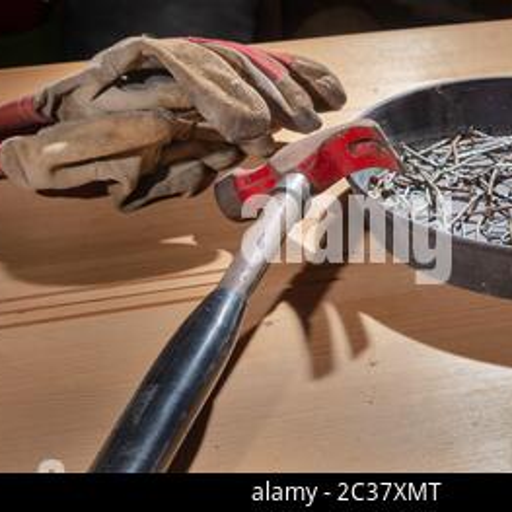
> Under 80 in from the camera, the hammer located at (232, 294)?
Yes
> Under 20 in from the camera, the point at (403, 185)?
No
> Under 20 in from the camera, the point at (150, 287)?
No
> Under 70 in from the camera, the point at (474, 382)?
Yes
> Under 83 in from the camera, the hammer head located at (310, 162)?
Yes
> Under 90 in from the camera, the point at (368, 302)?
Yes
